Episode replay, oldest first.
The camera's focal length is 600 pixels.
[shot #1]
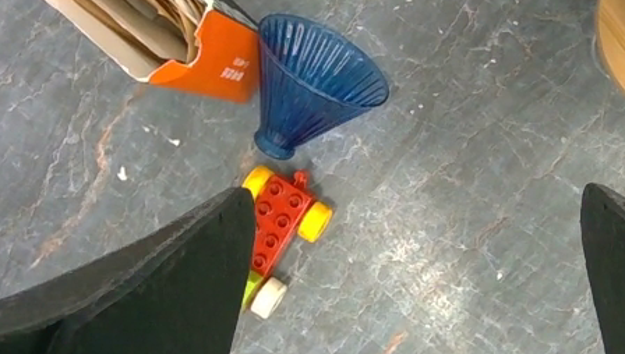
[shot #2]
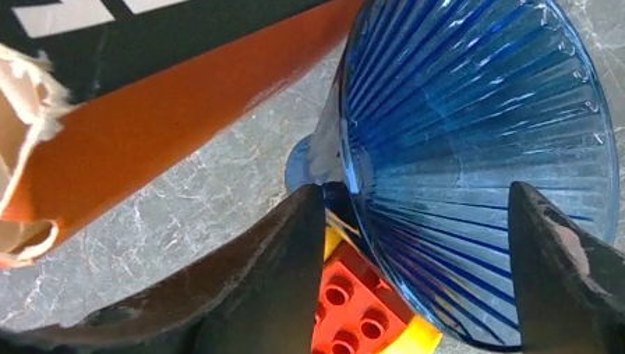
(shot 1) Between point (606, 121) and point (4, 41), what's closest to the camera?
Out of point (606, 121) and point (4, 41), closest to the camera is point (606, 121).
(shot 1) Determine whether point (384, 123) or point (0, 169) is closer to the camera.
Of point (384, 123) and point (0, 169), the lower depth value goes to point (384, 123).
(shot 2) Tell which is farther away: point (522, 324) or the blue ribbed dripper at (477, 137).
Of point (522, 324) and the blue ribbed dripper at (477, 137), the camera is farther from the blue ribbed dripper at (477, 137).
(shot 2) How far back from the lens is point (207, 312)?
The scene depth at point (207, 312) is 3.1 inches.
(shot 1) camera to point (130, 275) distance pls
The scene depth at point (130, 275) is 3.8 inches.
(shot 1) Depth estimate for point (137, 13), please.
The camera's distance to point (137, 13) comes out to 15.9 inches.
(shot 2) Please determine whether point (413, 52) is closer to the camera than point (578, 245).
no
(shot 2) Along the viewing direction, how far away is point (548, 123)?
Point (548, 123) has a depth from the camera of 5.5 inches.
